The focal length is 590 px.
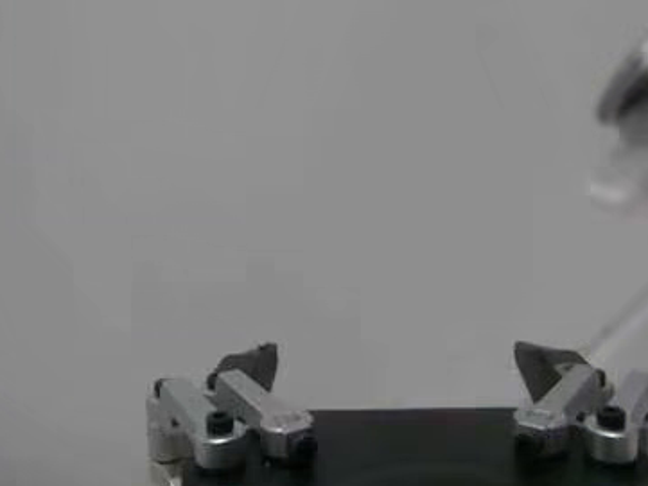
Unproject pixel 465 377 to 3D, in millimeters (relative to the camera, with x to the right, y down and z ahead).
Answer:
(161, 151, 663)

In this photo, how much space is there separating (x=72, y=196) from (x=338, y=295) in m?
0.330

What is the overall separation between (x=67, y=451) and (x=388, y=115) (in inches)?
22.24

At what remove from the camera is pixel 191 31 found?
2.140 ft

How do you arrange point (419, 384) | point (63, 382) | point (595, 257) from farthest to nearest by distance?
point (63, 382) → point (419, 384) → point (595, 257)

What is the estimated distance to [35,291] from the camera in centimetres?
73.2

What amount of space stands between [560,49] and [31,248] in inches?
25.36

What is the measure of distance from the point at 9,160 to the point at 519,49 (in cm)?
59.2

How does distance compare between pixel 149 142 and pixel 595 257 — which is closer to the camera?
pixel 595 257

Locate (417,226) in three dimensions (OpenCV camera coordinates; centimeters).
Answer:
(10.4, -1.8, 64.9)

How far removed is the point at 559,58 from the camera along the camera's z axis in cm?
59.8

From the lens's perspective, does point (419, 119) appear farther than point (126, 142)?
No

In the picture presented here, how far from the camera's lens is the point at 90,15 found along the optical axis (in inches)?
26.13

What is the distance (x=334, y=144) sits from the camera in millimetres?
650

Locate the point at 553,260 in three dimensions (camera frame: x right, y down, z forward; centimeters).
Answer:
(25.1, 2.0, 62.8)

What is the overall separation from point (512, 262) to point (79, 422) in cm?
55.3

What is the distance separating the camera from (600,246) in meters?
0.617

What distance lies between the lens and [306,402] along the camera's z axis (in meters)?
0.700

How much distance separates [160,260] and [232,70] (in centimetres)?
23.4

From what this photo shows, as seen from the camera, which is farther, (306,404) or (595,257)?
(306,404)

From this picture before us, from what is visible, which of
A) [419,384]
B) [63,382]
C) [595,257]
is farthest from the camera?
[63,382]

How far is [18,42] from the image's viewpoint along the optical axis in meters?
0.680

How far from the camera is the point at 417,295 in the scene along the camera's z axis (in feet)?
2.164
